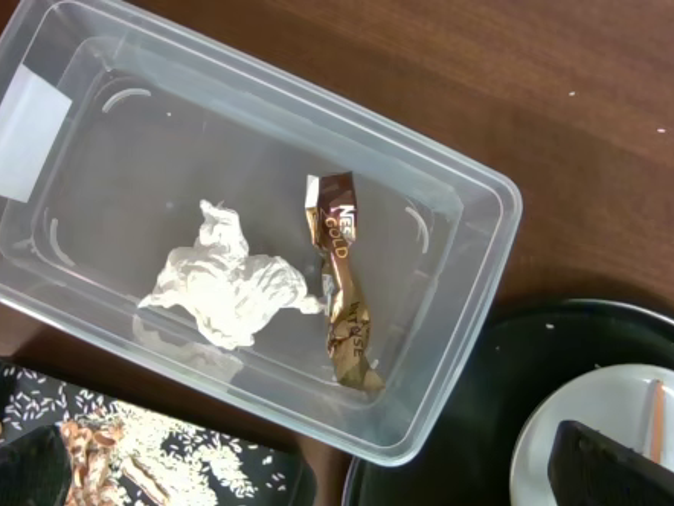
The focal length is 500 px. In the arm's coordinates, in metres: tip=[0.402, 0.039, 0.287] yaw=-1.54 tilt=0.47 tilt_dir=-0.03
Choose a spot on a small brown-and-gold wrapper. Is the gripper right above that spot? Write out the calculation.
Small brown-and-gold wrapper: at (331, 197)
Where the gripper would land: (300, 324)
Offset right in the picture ≈ 0.020 m
Offset up in the picture ≈ 0.092 m
Picture right, in the arm's axes = (cos(yaw), sin(yaw)) = (cos(-1.54), sin(-1.54)) = (0.031, -1.000)
Picture up, in the arm's axes = (-sin(yaw), cos(yaw)) = (1.000, 0.031)
Move = offset right * picture right + offset up * picture up = 0.020 * (0.031, -1.000) + 0.092 * (1.000, 0.031) = (0.093, -0.017) m
New position = tip + move = (0.402, 0.039) + (0.093, -0.017) = (0.495, 0.022) m
Distance to move = sqrt(0.093^2 + (-0.017)^2) = 0.095 m
Lined up (within 0.02 m)? 0.095 >= 0.02, so no
